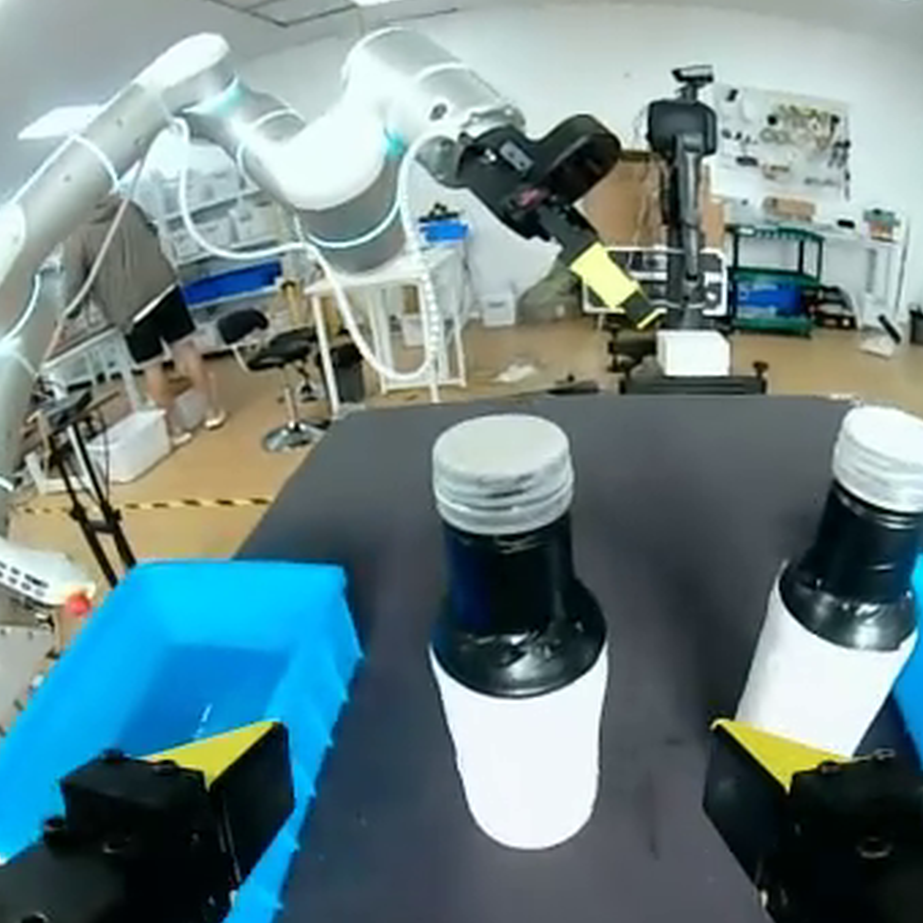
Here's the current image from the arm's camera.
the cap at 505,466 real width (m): 0.038
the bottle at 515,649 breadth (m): 0.057
